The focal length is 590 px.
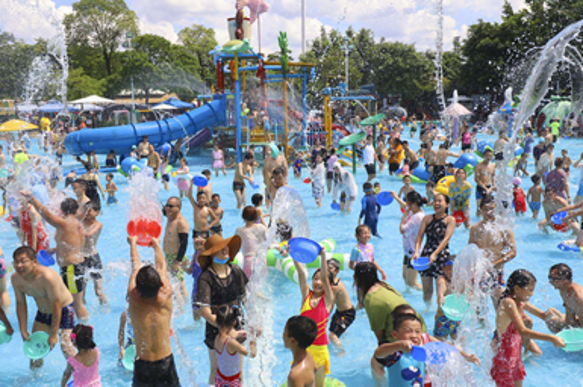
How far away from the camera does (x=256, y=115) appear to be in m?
23.9

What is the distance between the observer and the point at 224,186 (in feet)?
63.6

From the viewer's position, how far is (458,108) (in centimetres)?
3244

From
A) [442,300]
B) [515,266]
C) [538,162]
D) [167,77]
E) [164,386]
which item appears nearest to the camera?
[164,386]

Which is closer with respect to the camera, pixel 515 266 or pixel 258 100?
pixel 515 266

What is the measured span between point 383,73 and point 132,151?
135 feet

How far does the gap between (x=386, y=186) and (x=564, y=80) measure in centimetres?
2755

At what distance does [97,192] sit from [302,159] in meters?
11.0

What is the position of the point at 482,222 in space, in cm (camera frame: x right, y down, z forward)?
(226, 36, 708)

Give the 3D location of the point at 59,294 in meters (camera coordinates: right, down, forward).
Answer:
(-2.21, 0.96, 5.48)

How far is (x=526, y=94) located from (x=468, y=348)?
8.99 meters

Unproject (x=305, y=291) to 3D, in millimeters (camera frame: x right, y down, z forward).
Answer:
(133, 973, 5796)

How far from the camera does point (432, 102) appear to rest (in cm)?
5867

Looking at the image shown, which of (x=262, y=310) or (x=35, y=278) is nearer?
(x=35, y=278)

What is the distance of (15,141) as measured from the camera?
36.3m

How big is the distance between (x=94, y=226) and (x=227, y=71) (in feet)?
60.2

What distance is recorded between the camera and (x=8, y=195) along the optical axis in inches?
533

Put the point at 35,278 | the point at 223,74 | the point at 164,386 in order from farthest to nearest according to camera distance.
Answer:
the point at 223,74
the point at 35,278
the point at 164,386

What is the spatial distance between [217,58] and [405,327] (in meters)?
20.0

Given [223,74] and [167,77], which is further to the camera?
[167,77]

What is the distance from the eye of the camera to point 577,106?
35187 millimetres

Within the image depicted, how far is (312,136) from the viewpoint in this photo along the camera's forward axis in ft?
90.0

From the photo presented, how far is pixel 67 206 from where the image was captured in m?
7.22
